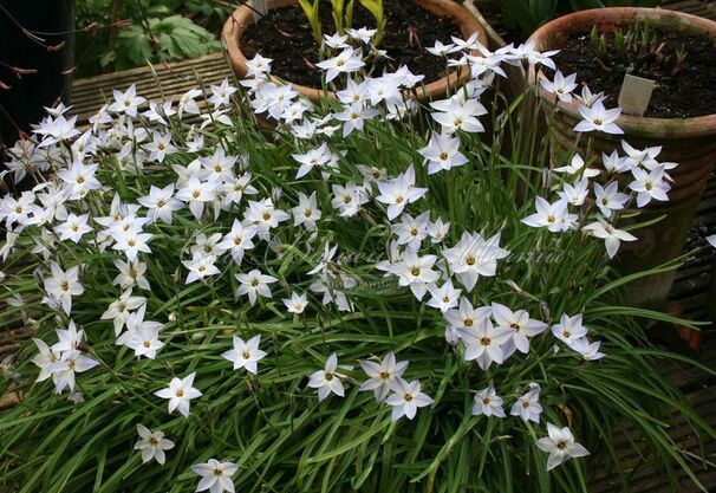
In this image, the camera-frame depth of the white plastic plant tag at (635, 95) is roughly 155.4 cm.
